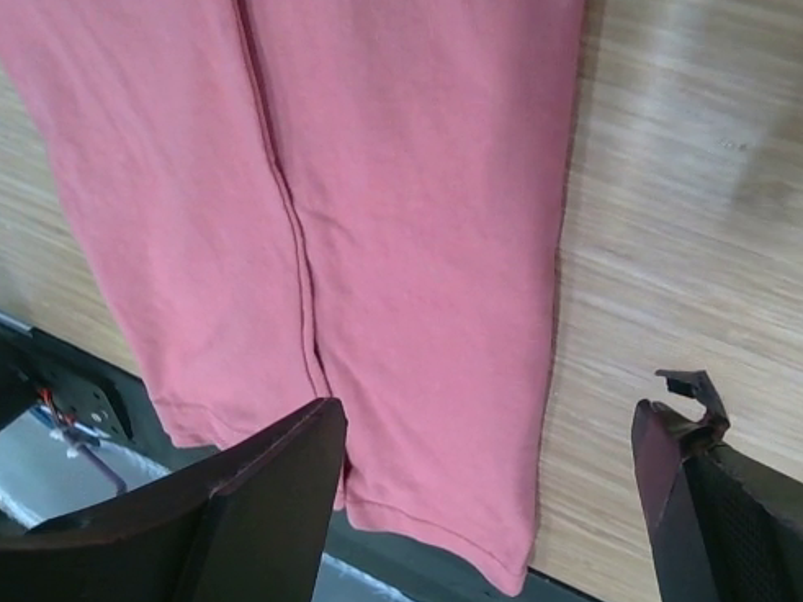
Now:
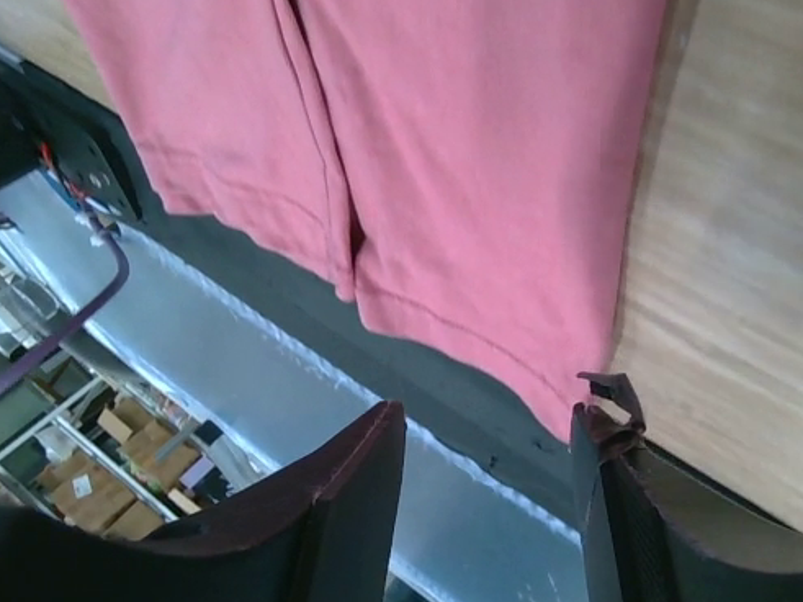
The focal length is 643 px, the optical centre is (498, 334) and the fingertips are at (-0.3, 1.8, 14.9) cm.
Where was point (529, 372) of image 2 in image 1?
[480, 550]
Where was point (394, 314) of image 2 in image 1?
[376, 516]
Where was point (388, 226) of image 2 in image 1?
[374, 465]
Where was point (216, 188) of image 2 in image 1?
[222, 430]
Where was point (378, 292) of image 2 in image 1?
[363, 502]
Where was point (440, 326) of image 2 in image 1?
[411, 521]
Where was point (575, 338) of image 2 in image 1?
[510, 528]
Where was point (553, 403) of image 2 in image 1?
[499, 570]
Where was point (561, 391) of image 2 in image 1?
[504, 562]
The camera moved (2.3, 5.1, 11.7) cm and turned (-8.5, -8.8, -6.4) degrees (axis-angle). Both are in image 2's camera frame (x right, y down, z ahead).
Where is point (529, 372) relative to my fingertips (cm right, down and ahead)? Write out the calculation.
In image 1: (480, 550)
Lens distortion: small
With the camera's turn undone = (480, 550) rotated by (8.5, 8.8, 6.4) degrees = (560, 451)
Parallax in y = 451 − 372 = 79 px
Pixels from centre = 451 − 334 = 117 px
Depth = (focal length × move down − pixels from centre × move ahead) ÷ parallax = (643 × 5.1 − 117 × 11.7) ÷ 79 = (3279.3 − 1368.9) ÷ 79 = 1910.4 ÷ 79 = 24.2 cm
Right of the camera = (x − centre x) × depth ÷ focal length = (529 − 498) × 24.2 ÷ 643 = 1.2 cm
Down from the camera = (y − centre y) × depth ÷ focal length = (372 − 334) × 24.2 ÷ 643 = 1.4 cm
From the fingertips = (right, down, depth) − fingertips = (1.2, 1.4, 24.2) − (-0.3, 1.8, 14.9) = (1.5, -0.4, 9.3) cm
Is that point where the fingertips would close? no
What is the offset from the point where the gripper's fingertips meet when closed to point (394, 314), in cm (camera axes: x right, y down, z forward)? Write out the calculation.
In image 1: (376, 516)
Lens distortion: small
With the camera's turn undone = (376, 516) rotated by (8.5, 8.8, 6.4) degrees = (465, 406)
Parallax in y = 406 − 314 = 92 px
Pixels from centre = 406 − 334 = 72 px
Depth = (focal length × move down − pixels from centre × move ahead) ÷ parallax = (643 × 5.1 − 72 × 11.7) ÷ 92 = (3279.3 − 842.4) ÷ 92 = 2436.9 ÷ 92 = 26.5 cm
Right of the camera = (x − centre x) × depth ÷ focal length = (394 − 498) × 26.5 ÷ 643 = -4.3 cm
Down from the camera = (y − centre y) × depth ÷ focal length = (314 − 334) × 26.5 ÷ 643 = -0.8 cm
From the fingertips = (right, down, depth) − fingertips = (-4.3, -0.8, 26.5) − (-0.3, 1.8, 14.9) = (-4.0, -2.6, 11.6) cm
Is that point where the fingertips would close? no
